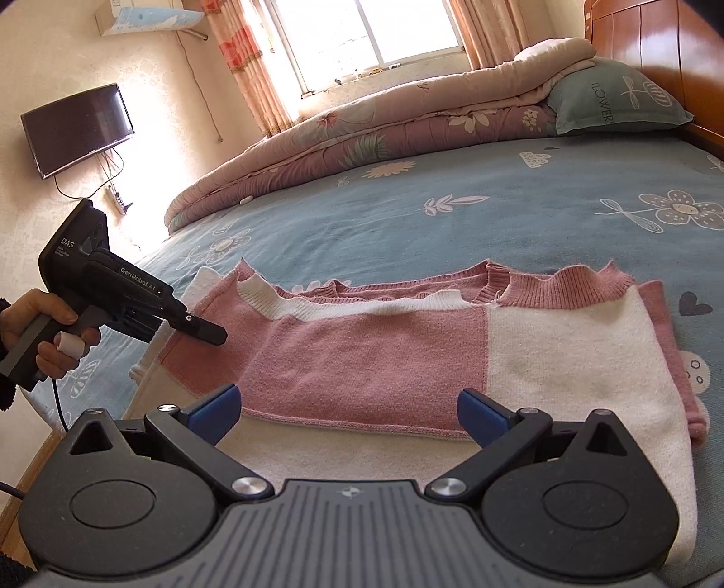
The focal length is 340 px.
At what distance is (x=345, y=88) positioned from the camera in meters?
2.167

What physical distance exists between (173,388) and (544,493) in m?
0.288

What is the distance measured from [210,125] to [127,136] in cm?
92.0

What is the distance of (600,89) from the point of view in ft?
1.702

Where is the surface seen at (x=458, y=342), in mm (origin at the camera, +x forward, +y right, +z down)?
(243, 79, 23)

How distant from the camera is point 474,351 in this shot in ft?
0.756

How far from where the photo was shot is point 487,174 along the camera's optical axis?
57.9cm

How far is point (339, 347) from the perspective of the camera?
0.278 metres

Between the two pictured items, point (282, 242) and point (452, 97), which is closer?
point (282, 242)

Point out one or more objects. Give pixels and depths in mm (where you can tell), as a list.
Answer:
- blue bed sheet (498, 217): 430 mm
- grey-green pillow (616, 100)
- wall television (77, 129)
- rolled quilt (385, 122): 898 mm

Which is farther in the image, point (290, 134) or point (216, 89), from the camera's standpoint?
point (216, 89)

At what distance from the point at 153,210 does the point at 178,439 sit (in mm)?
2208

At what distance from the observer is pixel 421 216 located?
1.690 ft

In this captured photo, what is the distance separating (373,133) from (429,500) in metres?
1.039

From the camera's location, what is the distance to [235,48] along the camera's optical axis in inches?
77.78

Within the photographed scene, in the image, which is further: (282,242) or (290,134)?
(290,134)

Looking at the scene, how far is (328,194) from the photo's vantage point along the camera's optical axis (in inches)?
31.70

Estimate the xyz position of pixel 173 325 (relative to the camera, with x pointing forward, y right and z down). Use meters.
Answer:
(0.256, -0.149, 0.012)
